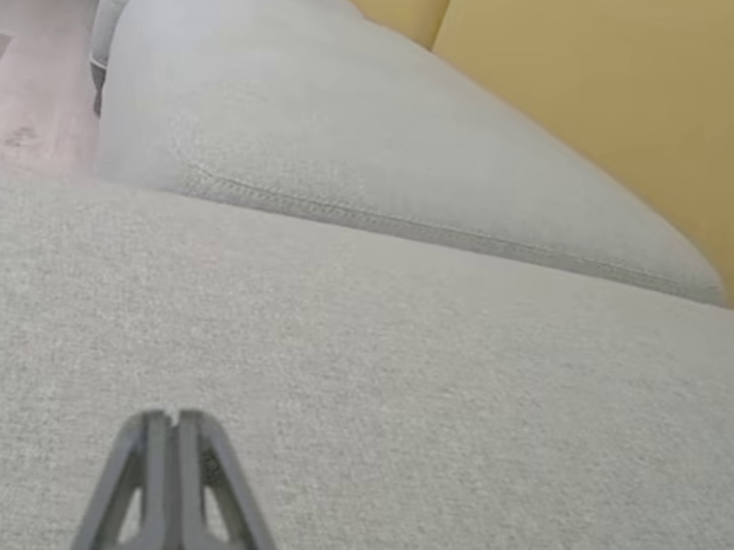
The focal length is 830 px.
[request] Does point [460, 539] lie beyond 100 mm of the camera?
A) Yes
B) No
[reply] A) Yes
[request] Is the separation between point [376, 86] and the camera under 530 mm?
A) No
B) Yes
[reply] A) No
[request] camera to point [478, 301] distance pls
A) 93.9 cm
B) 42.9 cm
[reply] B) 42.9 cm
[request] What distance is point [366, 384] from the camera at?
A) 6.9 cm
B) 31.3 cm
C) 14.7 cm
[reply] B) 31.3 cm
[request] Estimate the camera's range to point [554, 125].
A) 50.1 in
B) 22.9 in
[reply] A) 50.1 in
